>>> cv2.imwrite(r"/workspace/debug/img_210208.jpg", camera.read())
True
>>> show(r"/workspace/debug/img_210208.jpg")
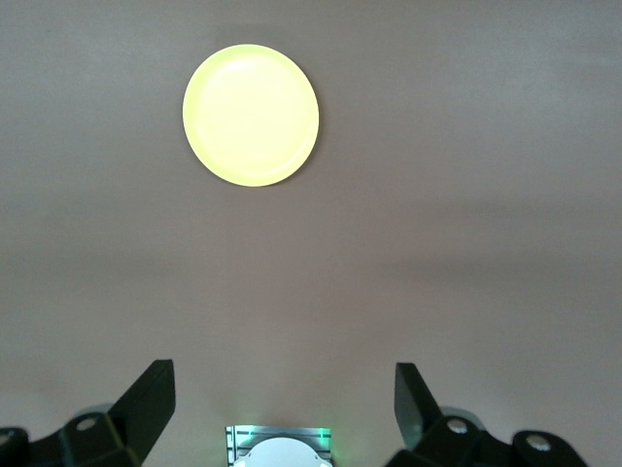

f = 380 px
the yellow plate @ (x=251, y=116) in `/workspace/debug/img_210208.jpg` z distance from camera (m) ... 0.523
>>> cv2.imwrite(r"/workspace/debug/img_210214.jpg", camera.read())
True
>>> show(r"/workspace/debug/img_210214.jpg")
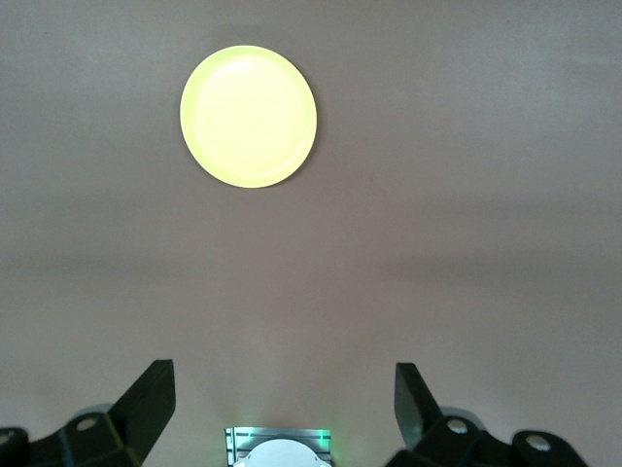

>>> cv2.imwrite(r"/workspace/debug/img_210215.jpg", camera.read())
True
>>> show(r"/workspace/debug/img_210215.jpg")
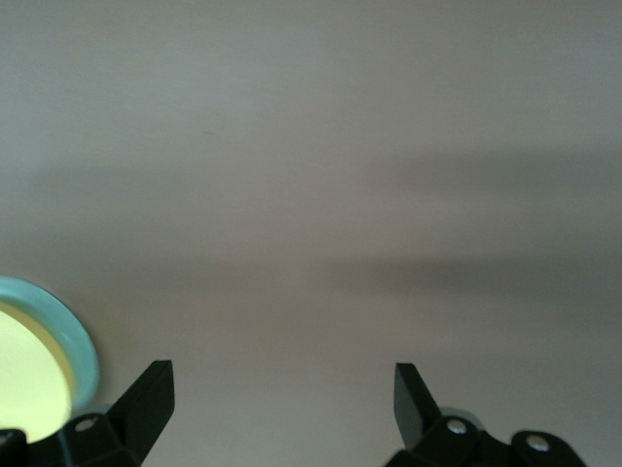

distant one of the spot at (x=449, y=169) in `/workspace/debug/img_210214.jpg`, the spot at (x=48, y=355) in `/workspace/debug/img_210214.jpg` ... spot at (x=48, y=355) in `/workspace/debug/img_210214.jpg`
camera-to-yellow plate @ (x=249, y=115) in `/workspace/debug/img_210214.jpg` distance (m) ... 0.521
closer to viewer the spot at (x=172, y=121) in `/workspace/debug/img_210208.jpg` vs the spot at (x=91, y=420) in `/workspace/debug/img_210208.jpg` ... spot at (x=91, y=420) in `/workspace/debug/img_210208.jpg`
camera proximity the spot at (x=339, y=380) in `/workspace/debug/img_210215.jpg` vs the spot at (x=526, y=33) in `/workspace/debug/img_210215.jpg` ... spot at (x=526, y=33) in `/workspace/debug/img_210215.jpg`
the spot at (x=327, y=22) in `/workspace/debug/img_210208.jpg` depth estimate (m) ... 0.488
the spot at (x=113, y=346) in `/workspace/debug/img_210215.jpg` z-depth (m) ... 0.409
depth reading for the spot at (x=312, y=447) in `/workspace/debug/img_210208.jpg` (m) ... 0.709
